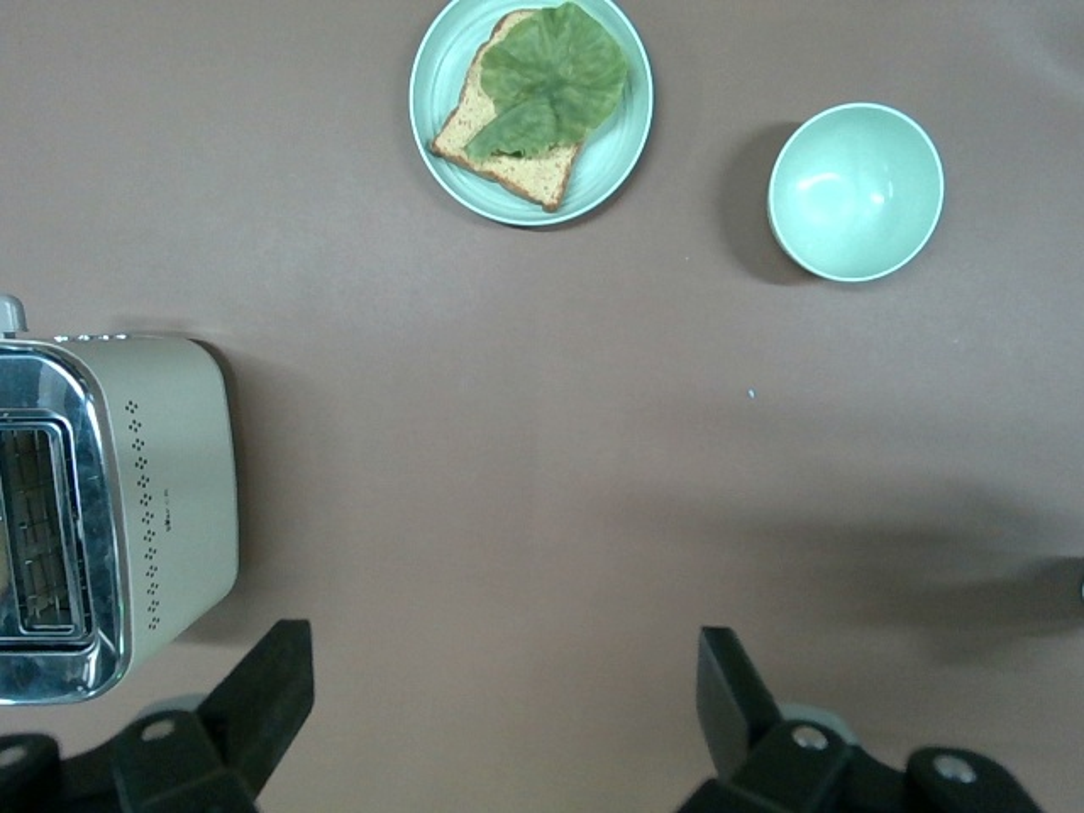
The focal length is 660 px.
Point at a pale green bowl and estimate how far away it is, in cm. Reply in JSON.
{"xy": [856, 192], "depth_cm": 54.0}
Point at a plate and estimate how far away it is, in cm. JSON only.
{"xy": [437, 102], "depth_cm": 54.4}
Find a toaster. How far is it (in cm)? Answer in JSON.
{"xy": [163, 492], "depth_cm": 48.5}
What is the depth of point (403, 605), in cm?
61.7
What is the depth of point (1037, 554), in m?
0.594
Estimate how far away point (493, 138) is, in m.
0.526
